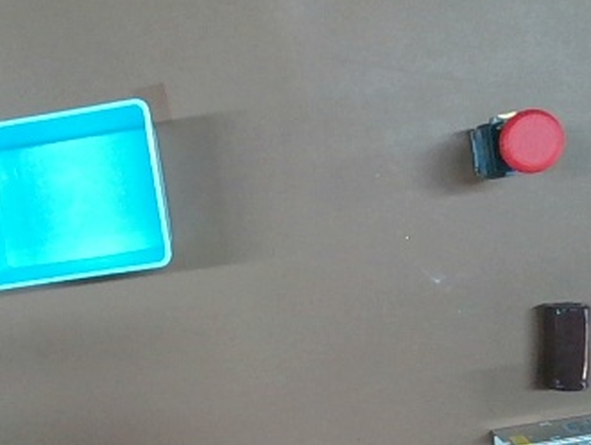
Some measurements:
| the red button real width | 0.04m |
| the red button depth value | 0.42m |
